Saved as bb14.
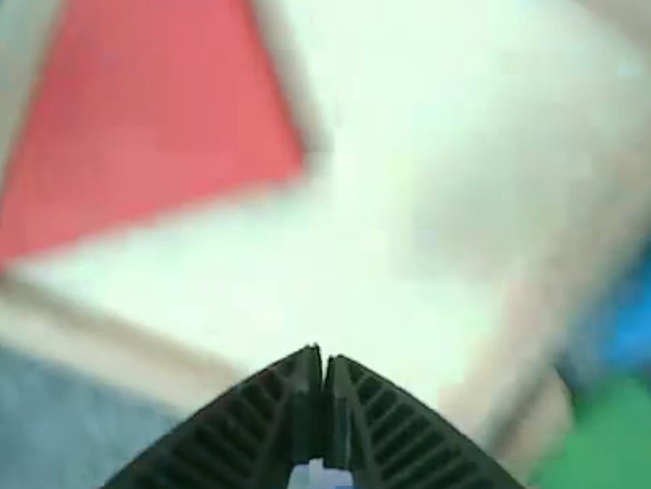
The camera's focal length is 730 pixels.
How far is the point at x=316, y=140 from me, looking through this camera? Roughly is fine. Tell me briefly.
About 0.15 m.
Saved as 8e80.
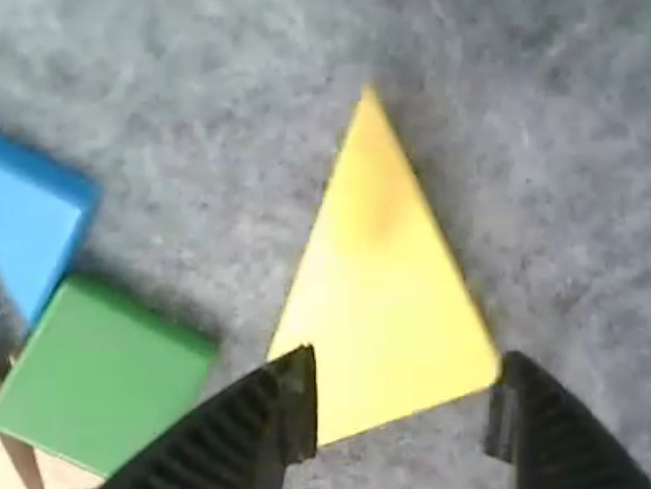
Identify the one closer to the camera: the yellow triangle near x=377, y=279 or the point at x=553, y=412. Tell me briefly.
It's the point at x=553, y=412.
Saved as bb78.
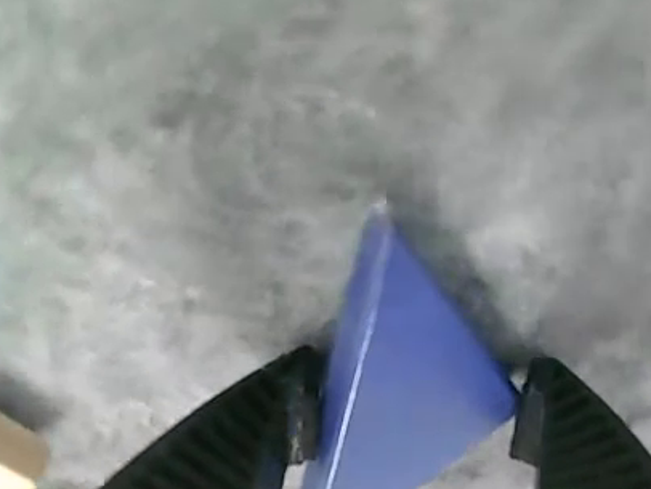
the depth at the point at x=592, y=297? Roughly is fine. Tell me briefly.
0.11 m, roughly.
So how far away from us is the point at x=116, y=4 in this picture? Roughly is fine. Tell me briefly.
Roughly 0.08 m.
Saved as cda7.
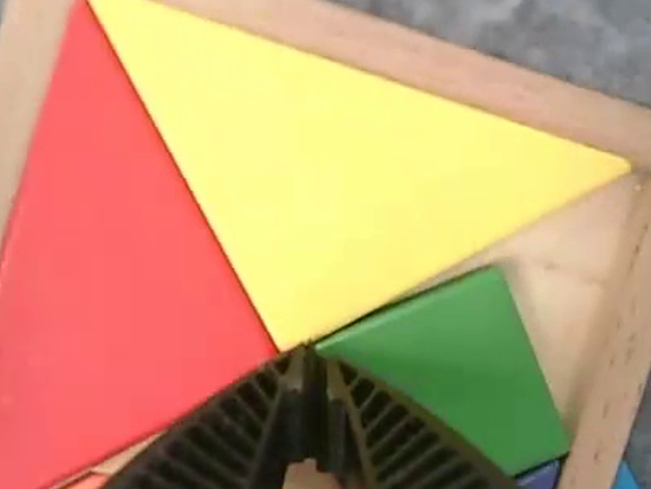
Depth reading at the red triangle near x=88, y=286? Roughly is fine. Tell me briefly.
Roughly 0.13 m.
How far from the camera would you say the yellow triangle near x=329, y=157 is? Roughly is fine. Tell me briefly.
That's 0.13 m.
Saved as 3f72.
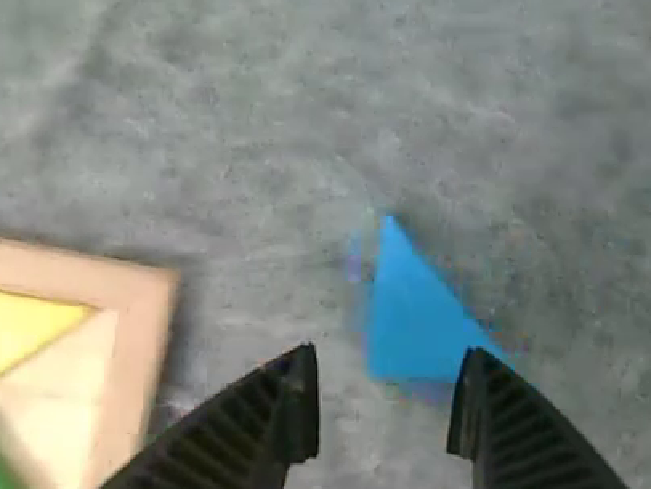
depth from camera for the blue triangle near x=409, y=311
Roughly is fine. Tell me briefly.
Estimated at 0.16 m.
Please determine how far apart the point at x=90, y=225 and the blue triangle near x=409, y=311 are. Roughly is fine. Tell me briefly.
About 0.07 m.
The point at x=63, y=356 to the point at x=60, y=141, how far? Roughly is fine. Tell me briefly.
About 0.05 m, straight-line.
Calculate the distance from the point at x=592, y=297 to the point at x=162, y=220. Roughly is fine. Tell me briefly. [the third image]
Straight line: 0.06 m.
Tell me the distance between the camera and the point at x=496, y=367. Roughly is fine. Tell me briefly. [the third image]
The depth is 0.11 m.
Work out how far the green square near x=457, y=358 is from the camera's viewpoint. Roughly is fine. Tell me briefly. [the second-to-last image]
I'd estimate 0.13 m.
